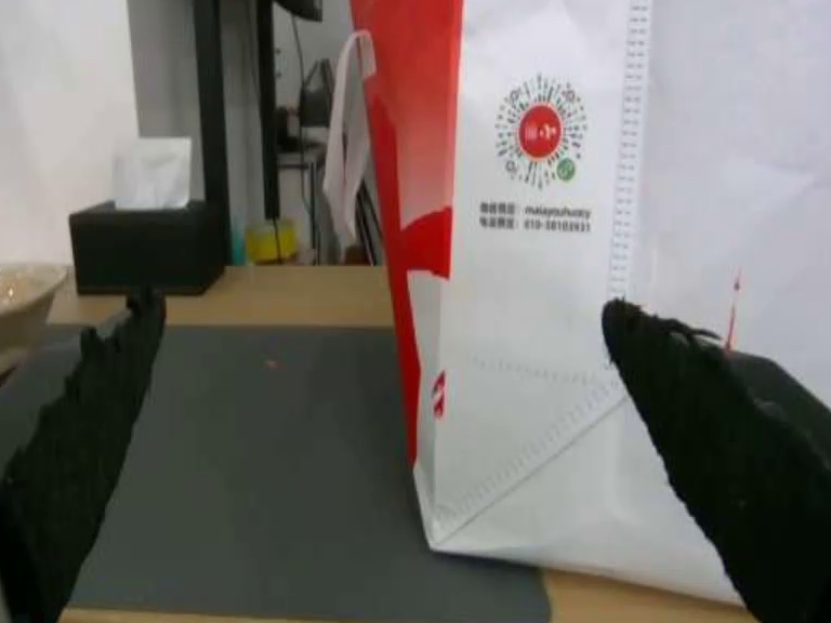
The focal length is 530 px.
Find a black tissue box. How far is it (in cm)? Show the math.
Pixel: (167, 251)
Endpoints: (73, 248), (223, 248)
Span in pixels = 223 − 73 = 150 px
Physical span ≈ 22.4 cm
Distance from the camera = focal length × physical span / span in pixels = 530 × 22.4 / 150 = 79.1 cm
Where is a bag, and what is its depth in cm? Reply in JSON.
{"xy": [604, 123], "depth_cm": 27.5}
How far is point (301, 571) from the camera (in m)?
0.335
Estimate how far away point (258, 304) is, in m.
0.760
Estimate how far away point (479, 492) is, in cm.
32.0
